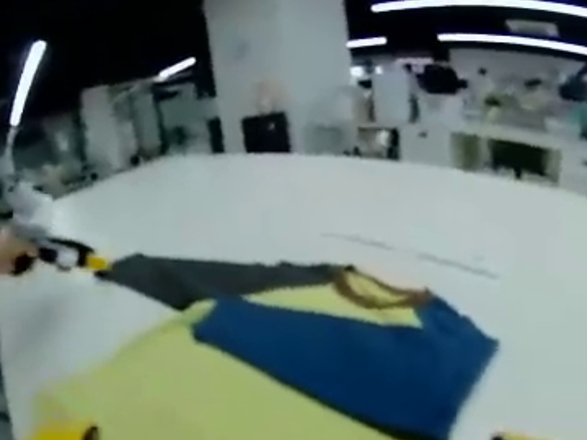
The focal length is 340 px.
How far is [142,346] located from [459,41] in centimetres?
677.5

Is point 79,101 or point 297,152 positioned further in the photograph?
point 79,101

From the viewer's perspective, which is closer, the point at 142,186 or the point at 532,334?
the point at 532,334

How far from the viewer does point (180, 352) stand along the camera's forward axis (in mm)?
346

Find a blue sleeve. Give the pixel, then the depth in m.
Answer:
[348,367], 0.298 m

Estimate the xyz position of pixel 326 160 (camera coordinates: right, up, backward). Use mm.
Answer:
(123, 222, -1256)

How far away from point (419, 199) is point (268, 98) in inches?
93.40

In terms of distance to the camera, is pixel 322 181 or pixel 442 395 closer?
pixel 442 395

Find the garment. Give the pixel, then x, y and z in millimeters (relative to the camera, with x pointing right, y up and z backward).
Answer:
(258, 424), at (-29, -170, -249)

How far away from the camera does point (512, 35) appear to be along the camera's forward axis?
14.663ft

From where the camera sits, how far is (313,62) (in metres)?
2.901

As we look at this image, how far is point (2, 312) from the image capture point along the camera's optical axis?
47.2 centimetres

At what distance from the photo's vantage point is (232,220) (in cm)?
74.1

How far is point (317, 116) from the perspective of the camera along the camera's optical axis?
291.1cm

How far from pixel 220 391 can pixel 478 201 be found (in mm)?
692

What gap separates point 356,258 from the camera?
51.8 centimetres

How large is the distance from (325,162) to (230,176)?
1.121ft

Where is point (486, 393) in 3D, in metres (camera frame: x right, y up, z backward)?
(0.177, -0.149, -0.244)

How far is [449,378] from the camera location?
0.264m
